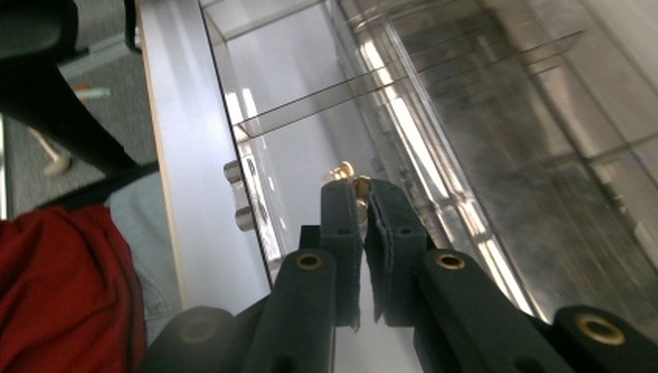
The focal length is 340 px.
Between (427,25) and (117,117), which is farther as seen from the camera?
(117,117)

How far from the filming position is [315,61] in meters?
0.28

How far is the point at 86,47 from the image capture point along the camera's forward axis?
50.22 inches

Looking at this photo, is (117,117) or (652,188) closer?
(652,188)

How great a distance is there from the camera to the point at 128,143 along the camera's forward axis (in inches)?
44.06

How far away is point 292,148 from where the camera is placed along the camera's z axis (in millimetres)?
254

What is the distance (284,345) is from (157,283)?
0.35 m

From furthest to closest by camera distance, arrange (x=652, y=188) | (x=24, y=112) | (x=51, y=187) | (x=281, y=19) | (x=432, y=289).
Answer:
1. (x=51, y=187)
2. (x=24, y=112)
3. (x=281, y=19)
4. (x=652, y=188)
5. (x=432, y=289)

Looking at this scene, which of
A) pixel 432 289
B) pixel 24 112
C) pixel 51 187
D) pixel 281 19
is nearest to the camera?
pixel 432 289

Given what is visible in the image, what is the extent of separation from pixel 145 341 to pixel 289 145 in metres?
0.25

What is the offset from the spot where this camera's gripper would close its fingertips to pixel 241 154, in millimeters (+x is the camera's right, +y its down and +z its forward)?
(-51, -22, 51)

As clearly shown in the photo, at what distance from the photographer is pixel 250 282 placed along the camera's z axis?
229 millimetres

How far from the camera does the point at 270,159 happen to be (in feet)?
0.83

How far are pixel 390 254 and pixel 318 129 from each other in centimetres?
19.3

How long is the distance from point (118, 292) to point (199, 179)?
16.9 centimetres

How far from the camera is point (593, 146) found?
0.22 m

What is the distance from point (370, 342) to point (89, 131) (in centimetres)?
45.9

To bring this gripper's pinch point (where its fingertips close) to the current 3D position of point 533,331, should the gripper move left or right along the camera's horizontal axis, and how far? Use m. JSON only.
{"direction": "right", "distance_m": 0.023}

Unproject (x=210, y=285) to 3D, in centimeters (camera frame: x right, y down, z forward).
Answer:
(-8.2, 6.9, 23.3)

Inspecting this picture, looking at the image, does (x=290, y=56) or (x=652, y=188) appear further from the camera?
(x=290, y=56)

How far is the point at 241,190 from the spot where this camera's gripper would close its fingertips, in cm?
7.1

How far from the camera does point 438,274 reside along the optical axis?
0.217 feet

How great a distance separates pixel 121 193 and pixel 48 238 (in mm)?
86

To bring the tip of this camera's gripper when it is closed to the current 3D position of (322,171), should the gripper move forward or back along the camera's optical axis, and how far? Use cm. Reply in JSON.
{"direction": "forward", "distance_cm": 13.3}

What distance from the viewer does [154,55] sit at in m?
0.31

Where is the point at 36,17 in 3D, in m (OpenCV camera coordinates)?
(-0.265, -0.153, 0.305)

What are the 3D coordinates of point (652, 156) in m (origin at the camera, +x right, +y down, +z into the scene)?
(0.203, -0.019, 0.210)
